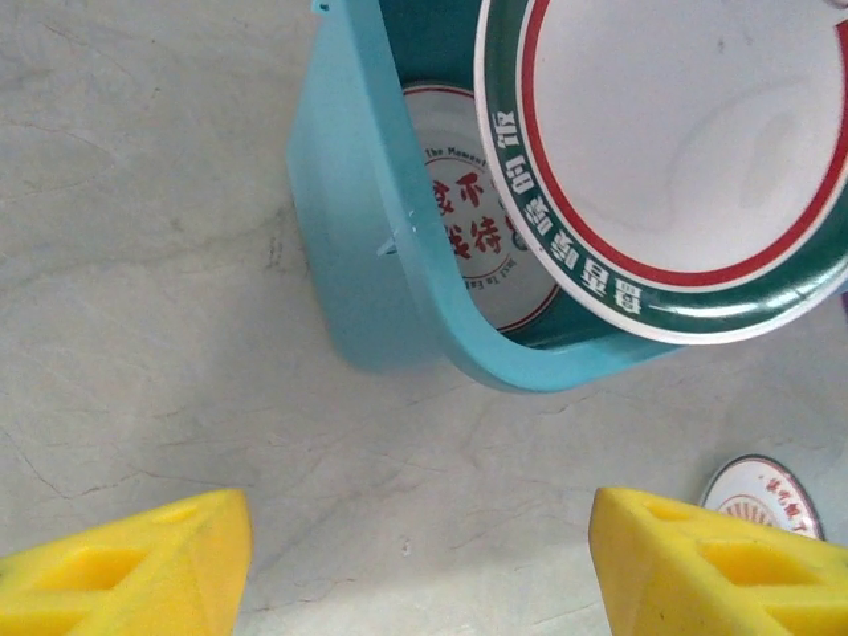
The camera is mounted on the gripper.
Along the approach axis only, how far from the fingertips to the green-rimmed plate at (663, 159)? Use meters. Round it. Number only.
0.14
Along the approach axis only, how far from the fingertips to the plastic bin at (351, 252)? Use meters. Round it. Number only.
0.18
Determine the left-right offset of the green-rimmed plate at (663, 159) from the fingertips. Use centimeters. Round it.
9 to the right
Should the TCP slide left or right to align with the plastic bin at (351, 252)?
left
